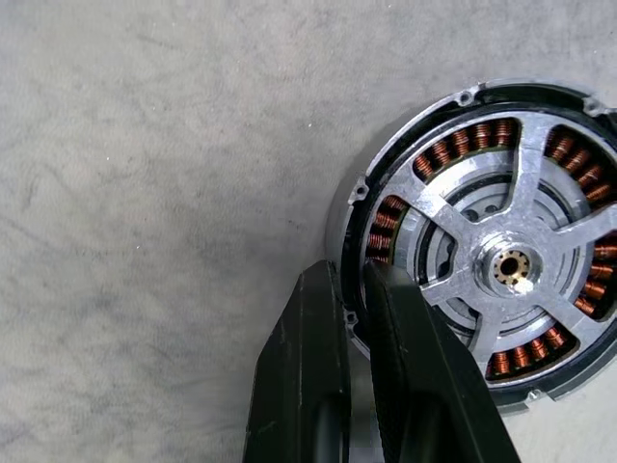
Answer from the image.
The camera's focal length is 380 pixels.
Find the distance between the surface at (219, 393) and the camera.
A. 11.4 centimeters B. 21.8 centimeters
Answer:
A. 11.4 centimeters
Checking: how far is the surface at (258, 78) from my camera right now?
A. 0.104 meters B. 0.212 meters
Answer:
A. 0.104 meters
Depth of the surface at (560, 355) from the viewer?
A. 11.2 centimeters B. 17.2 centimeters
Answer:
A. 11.2 centimeters
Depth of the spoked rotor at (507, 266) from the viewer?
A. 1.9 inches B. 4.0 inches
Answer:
B. 4.0 inches
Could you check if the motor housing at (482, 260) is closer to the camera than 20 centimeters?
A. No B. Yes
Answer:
B. Yes
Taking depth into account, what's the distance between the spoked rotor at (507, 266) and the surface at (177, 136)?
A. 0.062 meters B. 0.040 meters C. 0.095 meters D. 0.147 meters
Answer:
C. 0.095 meters
